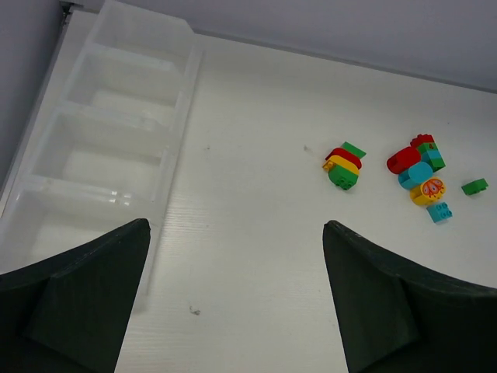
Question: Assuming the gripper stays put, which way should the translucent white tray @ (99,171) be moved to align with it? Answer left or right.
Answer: right

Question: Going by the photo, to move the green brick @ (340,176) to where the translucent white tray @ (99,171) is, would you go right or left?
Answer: left

